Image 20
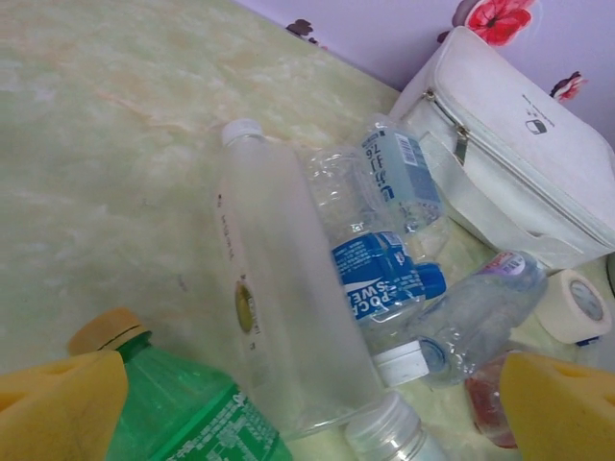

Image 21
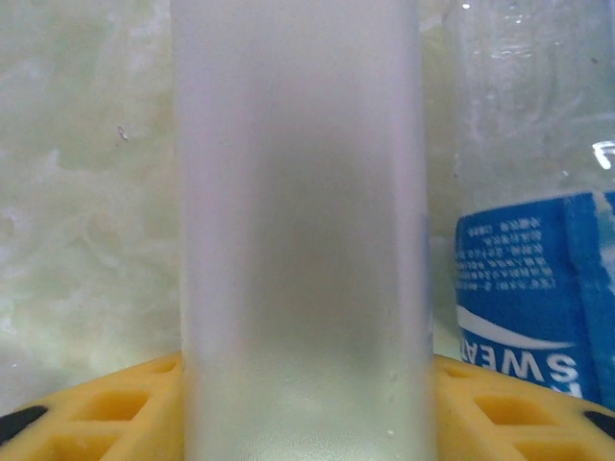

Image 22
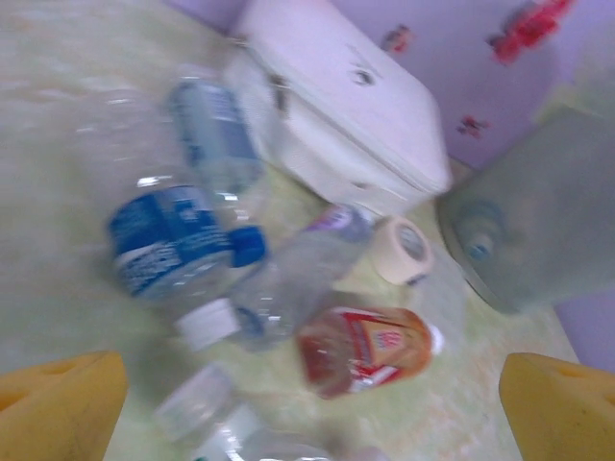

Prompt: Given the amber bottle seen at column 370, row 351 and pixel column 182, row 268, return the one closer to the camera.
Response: pixel column 182, row 268

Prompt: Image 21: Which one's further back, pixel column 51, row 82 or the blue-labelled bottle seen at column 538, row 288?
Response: pixel column 51, row 82

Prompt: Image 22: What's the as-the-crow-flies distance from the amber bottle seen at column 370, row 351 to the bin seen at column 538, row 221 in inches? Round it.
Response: 12 inches

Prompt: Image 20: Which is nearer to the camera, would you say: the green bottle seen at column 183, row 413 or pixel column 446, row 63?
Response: the green bottle seen at column 183, row 413

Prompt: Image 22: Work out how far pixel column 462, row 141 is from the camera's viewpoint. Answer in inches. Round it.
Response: 29 inches

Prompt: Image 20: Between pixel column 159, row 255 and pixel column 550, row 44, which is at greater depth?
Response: pixel column 550, row 44

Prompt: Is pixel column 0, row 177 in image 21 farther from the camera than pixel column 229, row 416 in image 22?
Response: no

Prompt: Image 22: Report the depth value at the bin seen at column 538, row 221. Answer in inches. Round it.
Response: 17 inches

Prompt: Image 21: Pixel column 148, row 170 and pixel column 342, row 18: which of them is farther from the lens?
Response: pixel column 148, row 170

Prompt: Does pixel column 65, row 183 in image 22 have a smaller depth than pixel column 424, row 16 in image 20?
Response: yes

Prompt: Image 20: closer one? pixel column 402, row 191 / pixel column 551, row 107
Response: pixel column 402, row 191

